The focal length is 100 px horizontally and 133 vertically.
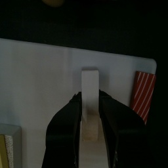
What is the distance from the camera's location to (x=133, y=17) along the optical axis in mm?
145

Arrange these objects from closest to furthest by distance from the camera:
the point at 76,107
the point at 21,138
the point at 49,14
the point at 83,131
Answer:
the point at 76,107 < the point at 83,131 < the point at 49,14 < the point at 21,138

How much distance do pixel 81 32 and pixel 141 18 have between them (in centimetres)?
8.8

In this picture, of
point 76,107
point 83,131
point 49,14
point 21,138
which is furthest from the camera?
point 21,138

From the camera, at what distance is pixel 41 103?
0.171 meters

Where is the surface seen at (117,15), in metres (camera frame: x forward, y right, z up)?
(0.146, 0.048, 0.073)

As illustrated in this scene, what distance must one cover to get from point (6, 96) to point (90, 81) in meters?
0.151

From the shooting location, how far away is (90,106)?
123mm

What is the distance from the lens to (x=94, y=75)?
120 mm

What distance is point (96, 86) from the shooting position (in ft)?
0.398

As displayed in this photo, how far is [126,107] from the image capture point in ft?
0.301

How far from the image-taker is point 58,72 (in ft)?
0.529

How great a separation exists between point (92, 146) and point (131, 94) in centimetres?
9.2

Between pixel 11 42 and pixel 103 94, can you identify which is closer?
pixel 103 94

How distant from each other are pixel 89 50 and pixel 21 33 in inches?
4.16

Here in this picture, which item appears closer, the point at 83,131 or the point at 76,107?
the point at 76,107

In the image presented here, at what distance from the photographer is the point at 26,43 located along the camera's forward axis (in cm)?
15.8

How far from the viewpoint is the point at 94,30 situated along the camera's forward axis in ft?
0.495

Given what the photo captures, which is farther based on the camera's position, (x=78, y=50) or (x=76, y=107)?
(x=78, y=50)

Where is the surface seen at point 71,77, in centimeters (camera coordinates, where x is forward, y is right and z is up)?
(16.1, -2.1, 0.7)

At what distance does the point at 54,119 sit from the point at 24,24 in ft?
0.440

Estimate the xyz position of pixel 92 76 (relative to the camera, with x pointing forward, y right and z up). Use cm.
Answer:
(12.0, 0.9, 0.6)

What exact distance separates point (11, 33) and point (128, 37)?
6.98 inches
